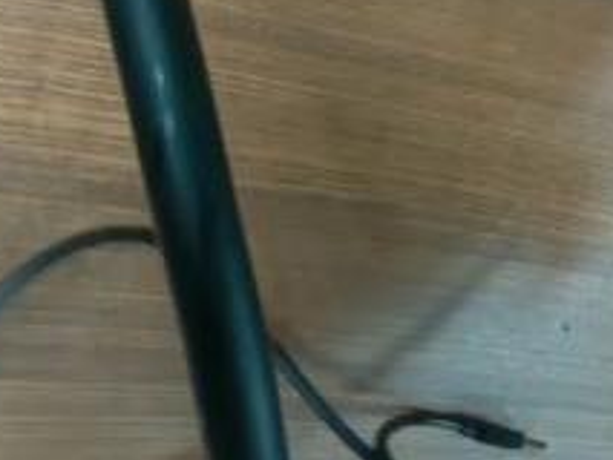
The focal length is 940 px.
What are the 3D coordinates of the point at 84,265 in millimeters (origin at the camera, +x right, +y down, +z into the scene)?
(-78, 13, 328)

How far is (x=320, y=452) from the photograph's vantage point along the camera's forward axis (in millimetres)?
380

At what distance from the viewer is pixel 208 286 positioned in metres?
0.066

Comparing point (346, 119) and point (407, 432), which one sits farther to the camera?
point (407, 432)

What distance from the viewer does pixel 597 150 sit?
412 mm

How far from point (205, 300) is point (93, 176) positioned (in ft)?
0.878

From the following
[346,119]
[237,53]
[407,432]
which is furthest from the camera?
[407,432]

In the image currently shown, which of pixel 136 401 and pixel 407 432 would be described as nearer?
pixel 136 401

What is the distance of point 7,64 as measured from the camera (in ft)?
1.004

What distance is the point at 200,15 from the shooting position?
0.330 meters

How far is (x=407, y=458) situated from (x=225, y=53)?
0.187 metres

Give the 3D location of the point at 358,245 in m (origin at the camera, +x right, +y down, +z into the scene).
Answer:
(0.020, 0.006, 0.372)

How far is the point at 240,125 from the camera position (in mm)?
343

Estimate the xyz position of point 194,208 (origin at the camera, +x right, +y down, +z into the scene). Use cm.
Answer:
(-0.8, -0.2, 6.6)

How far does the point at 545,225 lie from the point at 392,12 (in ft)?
0.385

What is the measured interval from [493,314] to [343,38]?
0.137 metres

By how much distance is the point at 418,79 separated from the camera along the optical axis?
1.215 ft

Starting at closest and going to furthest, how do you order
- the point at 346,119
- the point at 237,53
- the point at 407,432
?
the point at 237,53 → the point at 346,119 → the point at 407,432

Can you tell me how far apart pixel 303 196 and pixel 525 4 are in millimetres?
123

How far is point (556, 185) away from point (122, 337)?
197 millimetres

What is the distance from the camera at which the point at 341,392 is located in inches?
14.93

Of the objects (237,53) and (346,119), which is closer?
(237,53)

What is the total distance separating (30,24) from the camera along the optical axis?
307 mm
